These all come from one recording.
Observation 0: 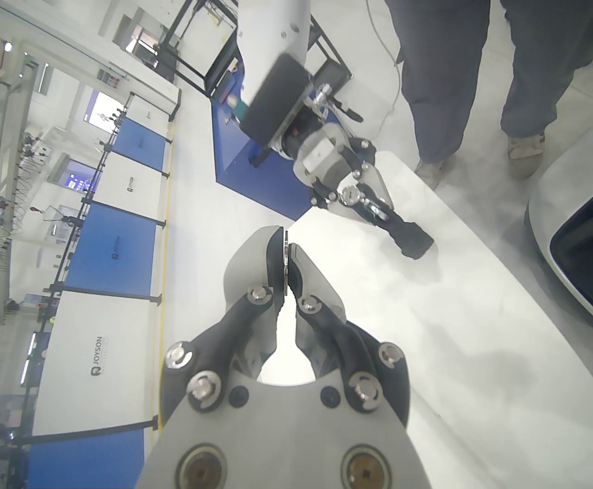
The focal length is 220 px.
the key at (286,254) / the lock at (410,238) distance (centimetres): 16.0
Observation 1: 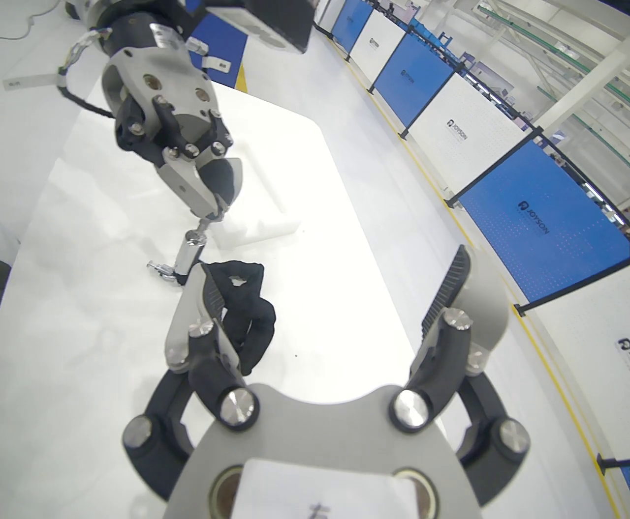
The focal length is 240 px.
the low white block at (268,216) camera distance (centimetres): 43.3
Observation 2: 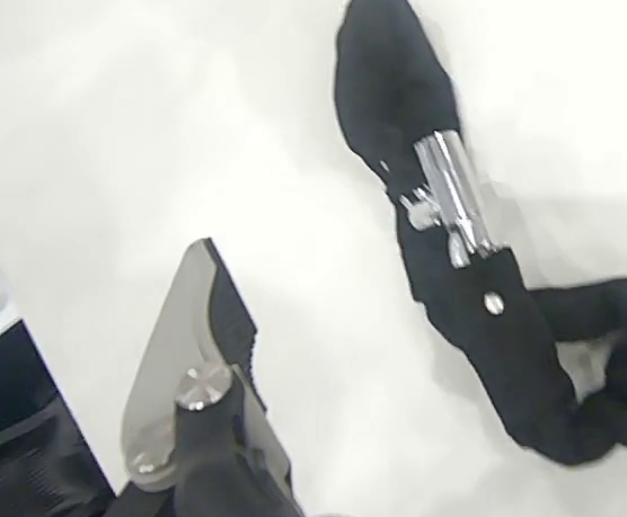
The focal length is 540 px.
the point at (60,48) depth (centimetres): 36.6
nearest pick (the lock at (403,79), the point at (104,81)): lock at (403,79)
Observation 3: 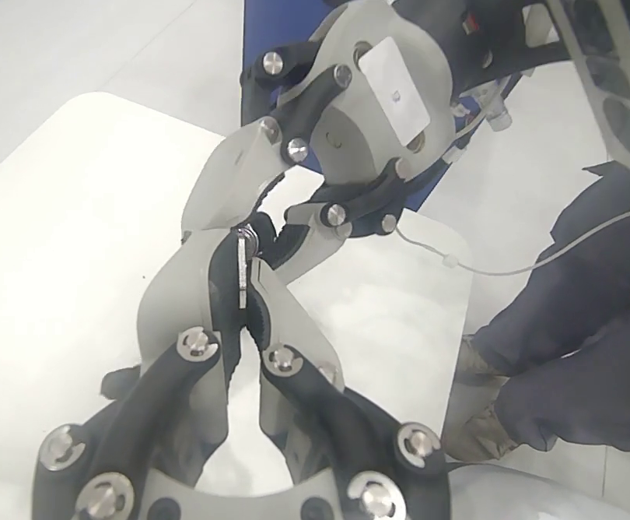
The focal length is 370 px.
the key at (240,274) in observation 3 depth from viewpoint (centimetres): 11.0
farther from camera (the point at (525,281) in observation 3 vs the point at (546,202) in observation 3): point at (546,202) in observation 3
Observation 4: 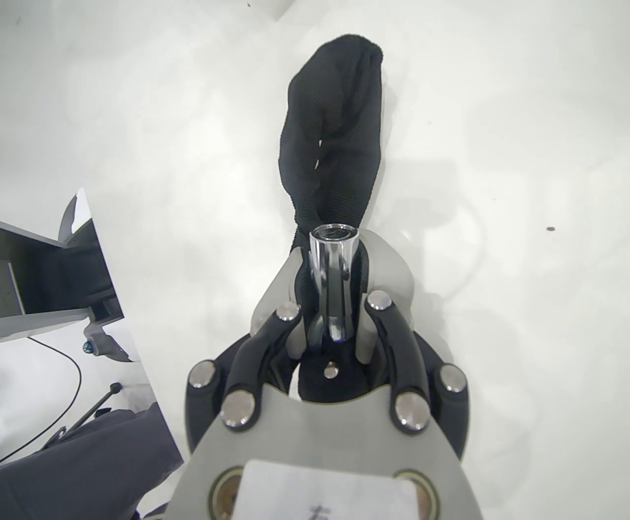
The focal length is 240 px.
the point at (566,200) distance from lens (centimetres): 11.2
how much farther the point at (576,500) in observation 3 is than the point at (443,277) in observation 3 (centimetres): 22.6
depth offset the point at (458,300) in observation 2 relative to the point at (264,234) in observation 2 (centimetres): -8.6
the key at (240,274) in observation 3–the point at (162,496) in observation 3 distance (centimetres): 6.2
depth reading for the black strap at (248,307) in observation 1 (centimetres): 31.9
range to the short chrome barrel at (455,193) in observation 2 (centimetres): 20.2
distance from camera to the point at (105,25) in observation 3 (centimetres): 154.8
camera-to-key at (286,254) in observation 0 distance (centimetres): 12.4
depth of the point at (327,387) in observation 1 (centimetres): 35.1
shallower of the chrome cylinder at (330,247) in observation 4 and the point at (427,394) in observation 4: point at (427,394) in observation 4
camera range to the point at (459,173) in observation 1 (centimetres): 303.8
